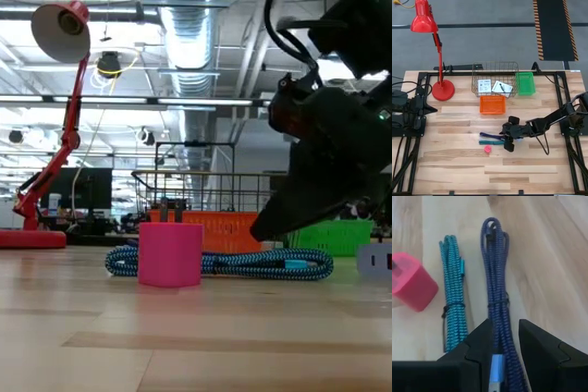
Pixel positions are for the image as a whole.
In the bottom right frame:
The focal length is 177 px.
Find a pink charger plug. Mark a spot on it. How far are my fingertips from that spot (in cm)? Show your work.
Where the fingertips would meet: at (506, 325), depth ≈ 10.9 cm
Pink charger plug: at (405, 282), depth ≈ 13.1 cm
Ahead = object depth − fingertip depth = 13.1 − 10.9 = 2.2 cm
Right of the fingertips ≈ -7.3 cm
Down from the fingertips ≈ -2.8 cm
Straight-line distance = √(ahead² + right² + down²) = √(2.2² + (-7.3)² + (-2.8)²) = 8.1 cm
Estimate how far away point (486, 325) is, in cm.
9.5
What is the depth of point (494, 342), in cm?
12.5
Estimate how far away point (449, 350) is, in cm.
12.3
